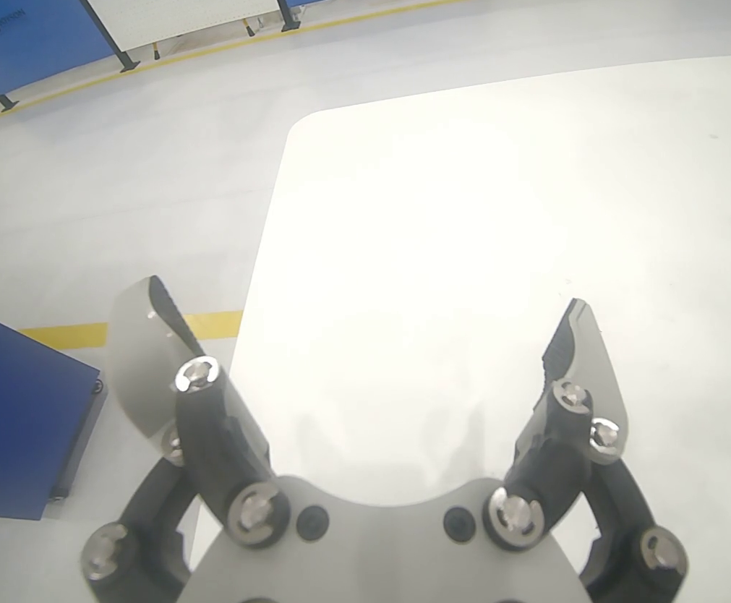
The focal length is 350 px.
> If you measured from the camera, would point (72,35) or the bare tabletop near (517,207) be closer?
The bare tabletop near (517,207).
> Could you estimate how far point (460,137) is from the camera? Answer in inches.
17.1 inches.
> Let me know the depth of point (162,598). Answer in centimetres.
6.3 centimetres.
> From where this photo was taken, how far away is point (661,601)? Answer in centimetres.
5.5 centimetres.
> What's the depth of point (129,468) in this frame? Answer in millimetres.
1100 millimetres.
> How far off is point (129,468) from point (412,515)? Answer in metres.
1.360 metres.
